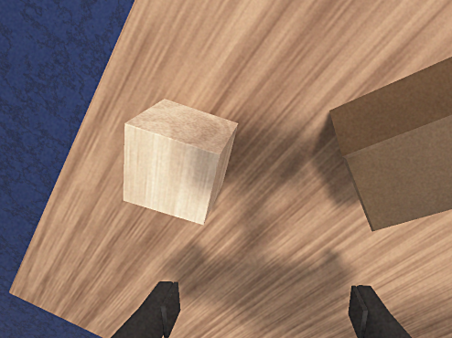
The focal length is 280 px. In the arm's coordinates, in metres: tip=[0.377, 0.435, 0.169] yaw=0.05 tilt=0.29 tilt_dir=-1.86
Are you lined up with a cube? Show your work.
Cube: at (176, 159)
Going straight down, the gripper lands at: (274, 218)
Offset right in the image: about -0.049 m
Offset up in the image: about 0.071 m
Image right, in the arm's axes = (cos(yaw), sin(yaw)) = (cos(0.05), sin(0.05)) = (0.999, 0.050)
Image up, in the arm's axes = (-sin(yaw), cos(yaw)) = (-0.050, 0.999)
Move = offset right * image right + offset up * image up = -0.049 * (0.999, 0.050) + 0.071 * (-0.050, 0.999) = (-0.053, 0.068) m
Goal = tip + move = (0.377, 0.435) + (-0.053, 0.068) = (0.324, 0.503) m
Distance to move = sqrt((-0.053)^2 + 0.068^2) = 0.086 m
Lined up (within 0.02 m)? 0.086 >= 0.02, so no
